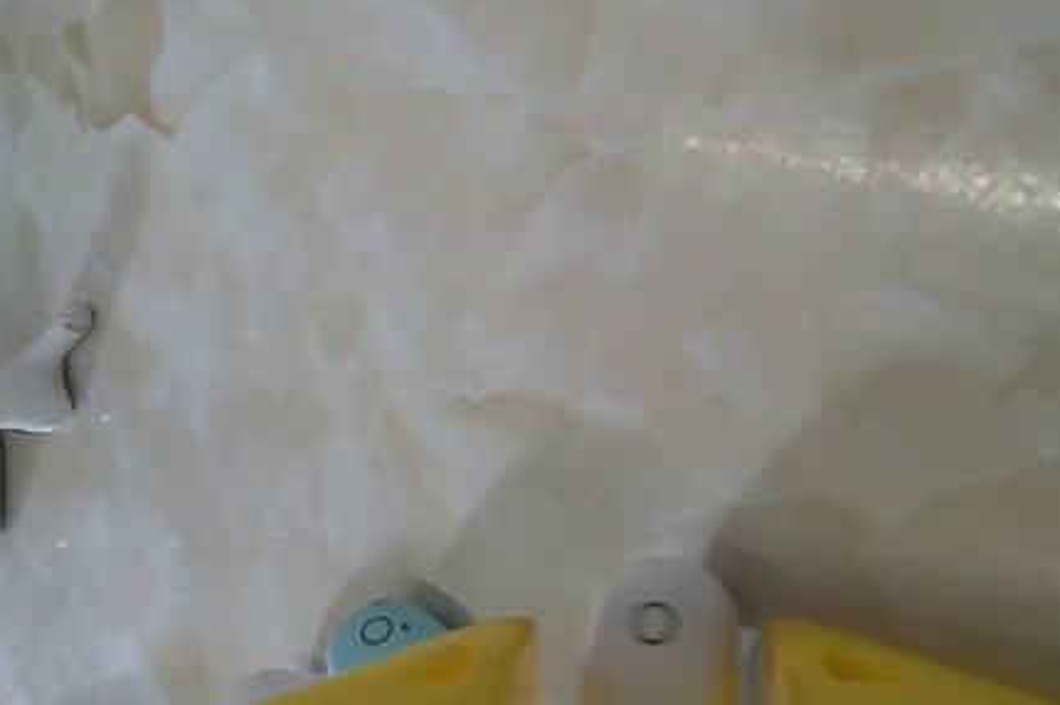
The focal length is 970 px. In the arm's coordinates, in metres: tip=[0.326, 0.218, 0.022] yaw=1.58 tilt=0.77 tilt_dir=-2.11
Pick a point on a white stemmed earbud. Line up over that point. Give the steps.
White stemmed earbud: at (20, 395)
Spot straight below the gripper: (650, 667)
Offset right in the image ≈ -0.157 m
Offset up in the image ≈ 0.009 m
Image right, in the arm's axes = (cos(yaw), sin(yaw)) = (cos(1.58), sin(1.58)) = (-0.009, 1.000)
Image up, in the arm's axes = (-sin(yaw), cos(yaw)) = (-1.000, -0.009)
Move = offset right × image right + offset up × image up = -0.157 × (-0.009, 1.000) + 0.009 × (-1.000, -0.009) = (-0.008, -0.157) m
Goal = tip + move = (0.326, 0.218) + (-0.008, -0.157) = (0.318, 0.061) m
Distance to move = √((-0.008)² + (-0.157)²) = 0.157 m
Lined up already (within 0.02 m)? 0.157 ≥ 0.02, so no
